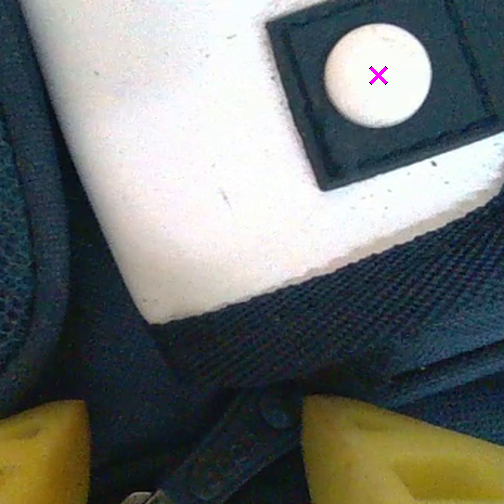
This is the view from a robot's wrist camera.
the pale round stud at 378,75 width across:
14mm
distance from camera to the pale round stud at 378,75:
77mm
